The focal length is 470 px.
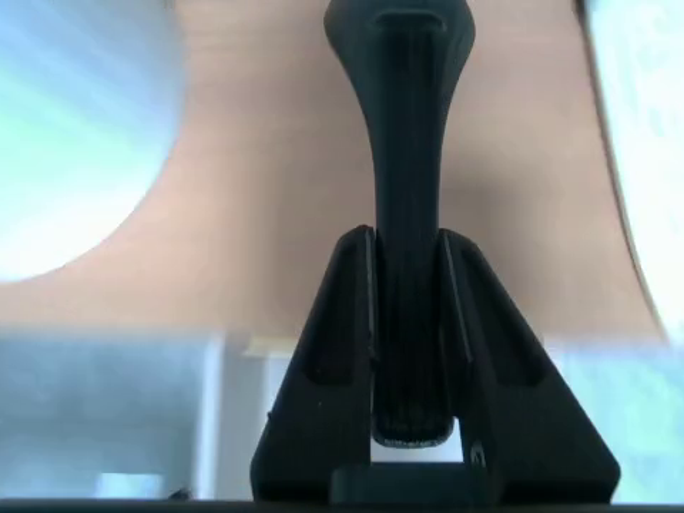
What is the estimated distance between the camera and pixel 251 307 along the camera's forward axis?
219 millimetres

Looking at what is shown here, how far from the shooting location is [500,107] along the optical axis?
0.221 meters

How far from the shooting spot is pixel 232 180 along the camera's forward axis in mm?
236

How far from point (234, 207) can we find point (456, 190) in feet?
0.353

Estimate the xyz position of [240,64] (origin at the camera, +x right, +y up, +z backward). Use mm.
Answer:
(-54, 102, -251)

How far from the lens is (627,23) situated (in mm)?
205

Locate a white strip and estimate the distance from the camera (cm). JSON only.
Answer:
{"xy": [666, 170], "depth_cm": 19.1}

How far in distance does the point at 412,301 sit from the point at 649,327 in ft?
0.448

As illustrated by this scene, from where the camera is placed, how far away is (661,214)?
0.623ft

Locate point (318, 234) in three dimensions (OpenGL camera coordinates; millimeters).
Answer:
(-11, 10, -222)

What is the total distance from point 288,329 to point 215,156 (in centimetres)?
9.6

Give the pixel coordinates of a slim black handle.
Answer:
(402, 170)

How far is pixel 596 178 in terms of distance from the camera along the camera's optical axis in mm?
204

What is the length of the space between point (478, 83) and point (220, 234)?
14.6cm

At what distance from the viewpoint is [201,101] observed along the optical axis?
24.7 cm

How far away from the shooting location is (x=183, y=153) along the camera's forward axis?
242 mm
